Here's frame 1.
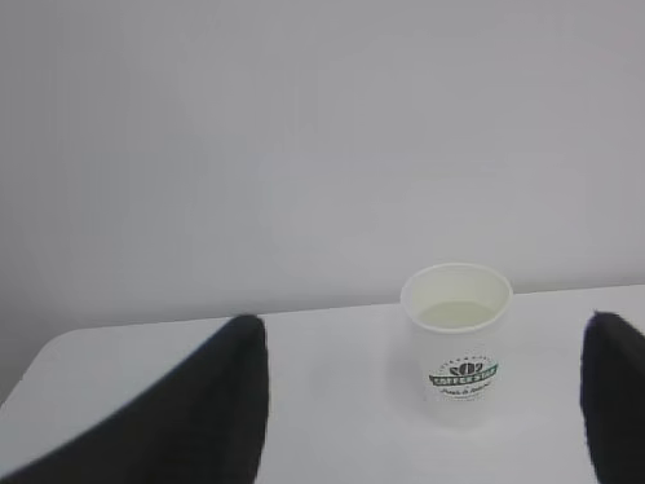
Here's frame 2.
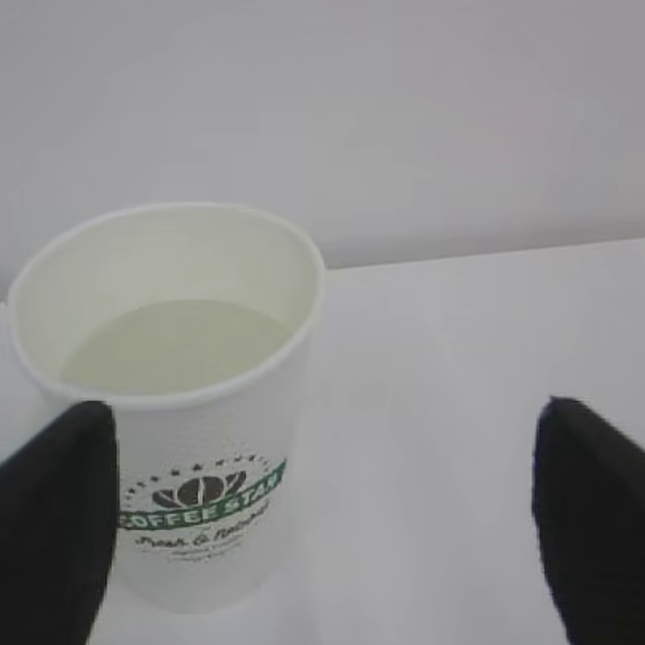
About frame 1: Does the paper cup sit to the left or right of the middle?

right

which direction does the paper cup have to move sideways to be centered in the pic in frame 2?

right

